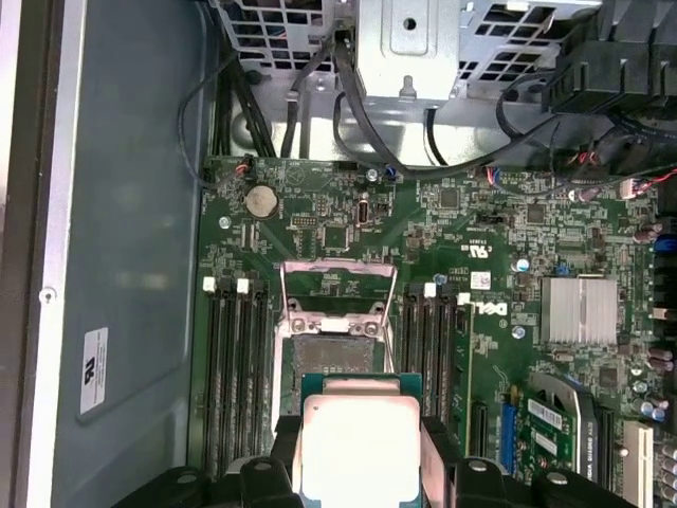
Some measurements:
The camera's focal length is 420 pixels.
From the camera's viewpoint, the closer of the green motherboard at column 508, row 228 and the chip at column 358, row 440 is the chip.
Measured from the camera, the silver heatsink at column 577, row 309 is 0.263 metres away.
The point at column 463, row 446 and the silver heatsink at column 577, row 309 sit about 0.111 metres from each other.
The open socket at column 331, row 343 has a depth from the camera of 0.266 metres.
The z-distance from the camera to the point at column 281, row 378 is 0.267 metres.
